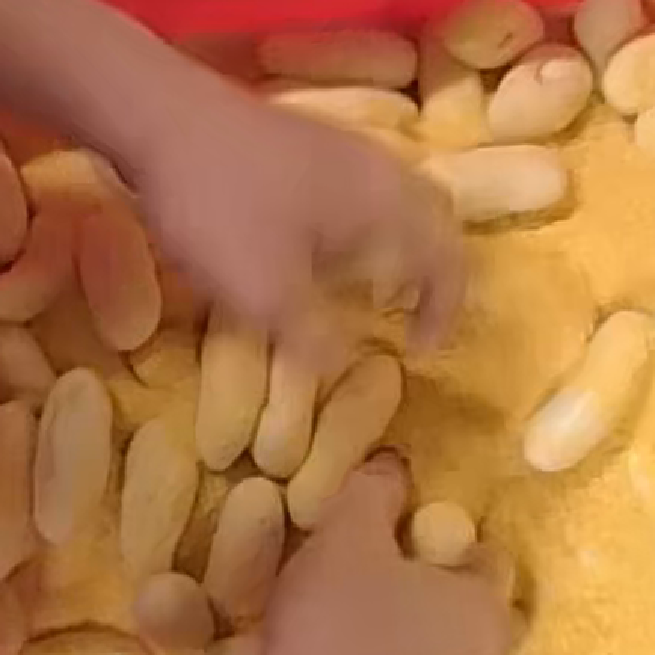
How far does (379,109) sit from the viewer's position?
53.2cm

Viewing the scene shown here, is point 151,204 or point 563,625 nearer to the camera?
point 151,204

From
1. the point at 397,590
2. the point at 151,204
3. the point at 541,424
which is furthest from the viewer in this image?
the point at 541,424

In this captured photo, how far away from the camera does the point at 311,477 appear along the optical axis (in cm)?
50.8

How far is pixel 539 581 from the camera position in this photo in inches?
20.35

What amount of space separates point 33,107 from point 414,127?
0.213m

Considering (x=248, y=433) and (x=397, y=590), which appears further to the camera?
(x=248, y=433)

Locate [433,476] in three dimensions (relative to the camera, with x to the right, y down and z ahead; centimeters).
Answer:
(4.5, 6.3, 51.1)

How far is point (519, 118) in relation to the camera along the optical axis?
1.716 feet

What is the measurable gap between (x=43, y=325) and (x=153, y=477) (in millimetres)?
81

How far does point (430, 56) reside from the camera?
536mm

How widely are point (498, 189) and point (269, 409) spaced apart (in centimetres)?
13.8

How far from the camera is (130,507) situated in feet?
1.596

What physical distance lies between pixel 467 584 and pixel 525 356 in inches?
4.10

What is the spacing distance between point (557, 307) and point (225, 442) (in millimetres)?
152

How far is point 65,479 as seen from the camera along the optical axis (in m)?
0.472

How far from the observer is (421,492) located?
1.672 ft

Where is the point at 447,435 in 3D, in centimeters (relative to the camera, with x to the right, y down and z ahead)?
(5.2, 4.6, 51.2)

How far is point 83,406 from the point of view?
0.478m

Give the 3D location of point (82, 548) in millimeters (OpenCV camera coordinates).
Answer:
(-106, 94, 502)

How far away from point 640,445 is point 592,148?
0.449ft

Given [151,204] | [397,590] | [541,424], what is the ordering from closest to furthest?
[151,204] → [397,590] → [541,424]

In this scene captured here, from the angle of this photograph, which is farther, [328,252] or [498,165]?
[498,165]
